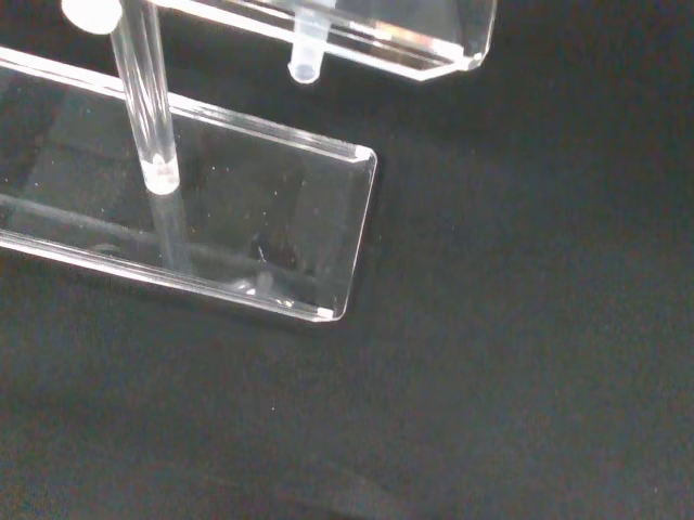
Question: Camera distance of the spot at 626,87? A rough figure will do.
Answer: ~39cm

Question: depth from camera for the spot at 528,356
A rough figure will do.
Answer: ~32cm

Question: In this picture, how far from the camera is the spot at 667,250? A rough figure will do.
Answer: ~36cm

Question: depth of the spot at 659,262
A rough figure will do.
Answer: ~36cm

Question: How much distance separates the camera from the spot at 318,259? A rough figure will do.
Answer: ~32cm

